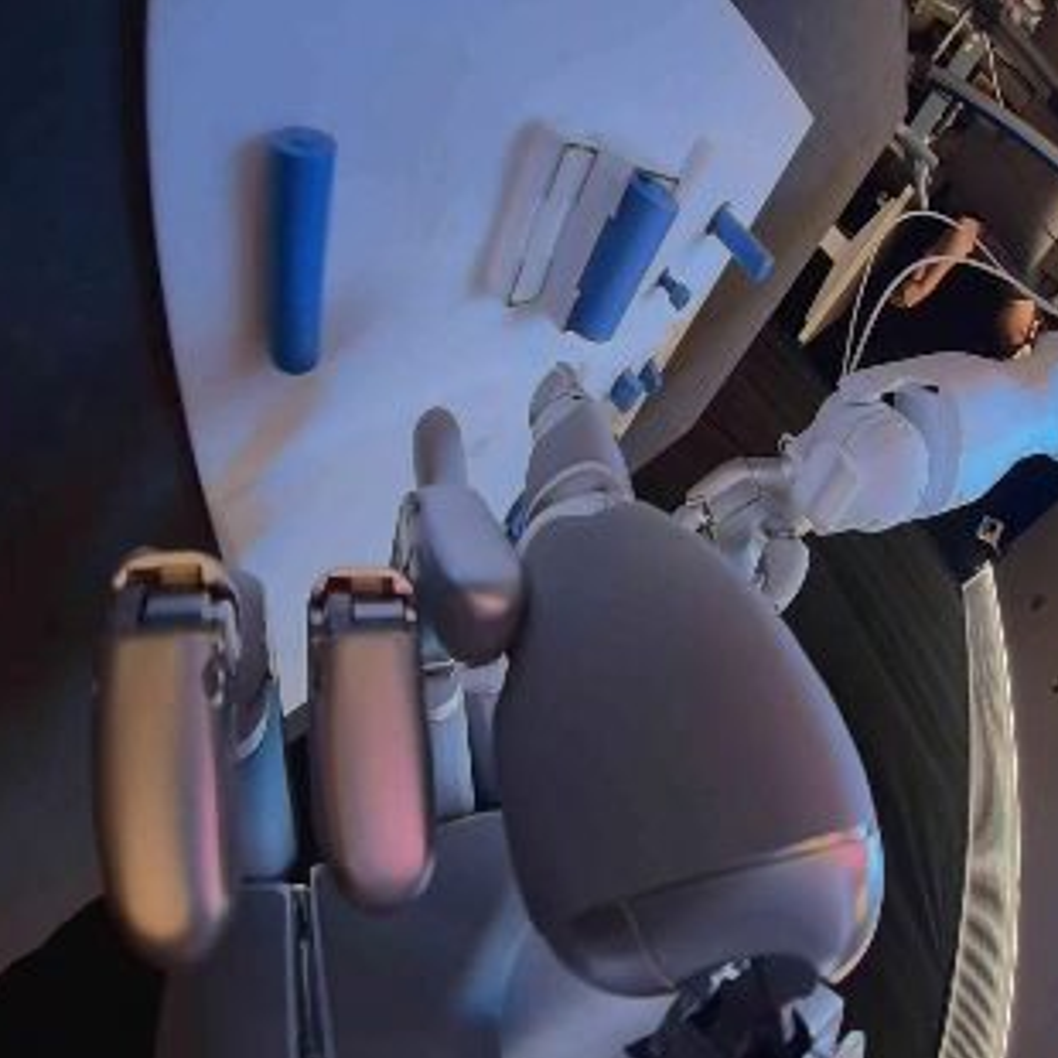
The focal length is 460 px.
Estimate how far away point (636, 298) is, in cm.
25.0
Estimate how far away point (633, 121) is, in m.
0.147
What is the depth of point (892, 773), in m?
1.247
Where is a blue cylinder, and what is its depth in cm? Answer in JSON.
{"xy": [302, 162], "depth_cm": 7.2}
